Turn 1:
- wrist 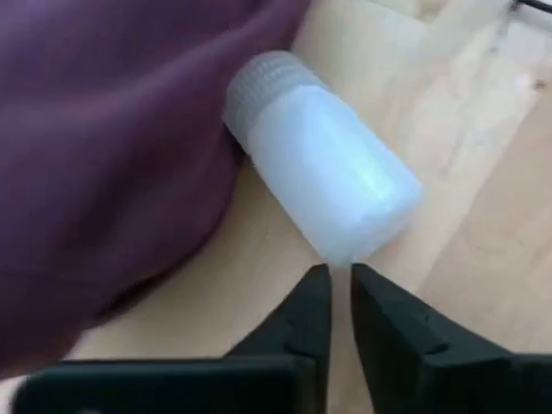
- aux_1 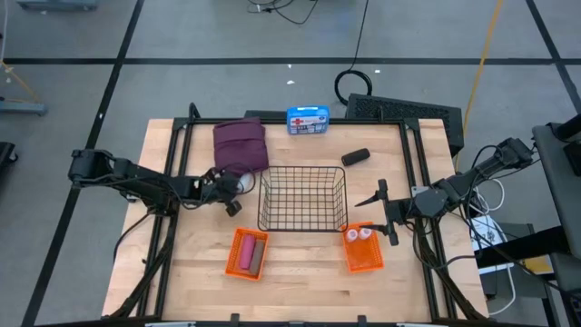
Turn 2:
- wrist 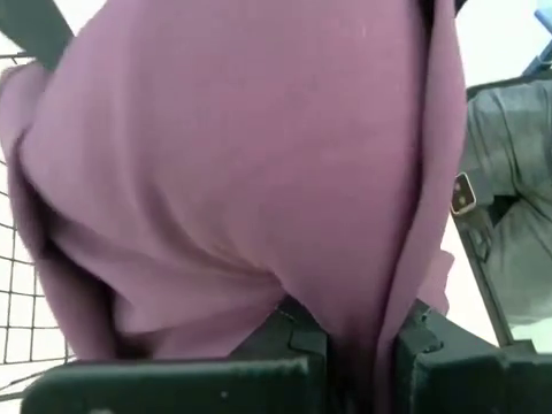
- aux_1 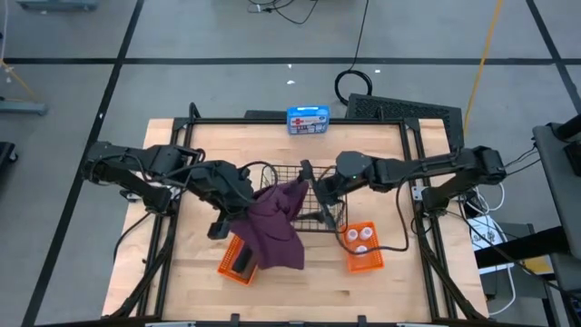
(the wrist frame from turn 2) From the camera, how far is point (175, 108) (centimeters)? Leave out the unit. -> 8.9
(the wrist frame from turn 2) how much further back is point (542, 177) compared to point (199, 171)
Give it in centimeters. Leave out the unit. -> 61.4
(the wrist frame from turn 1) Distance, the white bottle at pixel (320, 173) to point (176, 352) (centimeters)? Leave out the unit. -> 7.2
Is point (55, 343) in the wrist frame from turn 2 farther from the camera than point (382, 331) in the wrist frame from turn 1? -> Yes.
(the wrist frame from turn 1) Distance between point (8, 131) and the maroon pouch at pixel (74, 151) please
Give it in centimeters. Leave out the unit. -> 1.2
